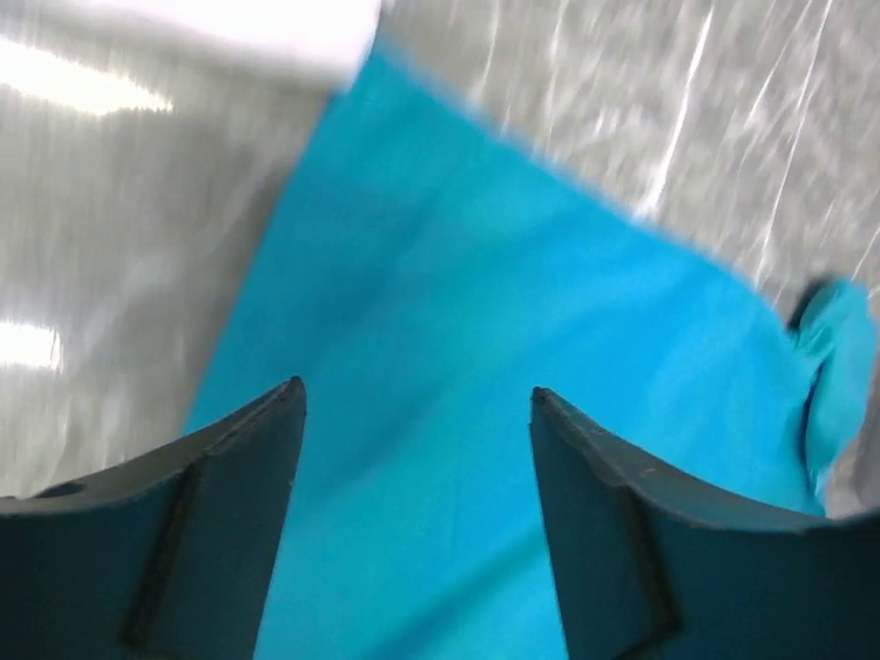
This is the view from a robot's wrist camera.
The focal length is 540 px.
The gap between the jaw tips and the white t-shirt @ column 248, row 28 is about 12.4 cm.
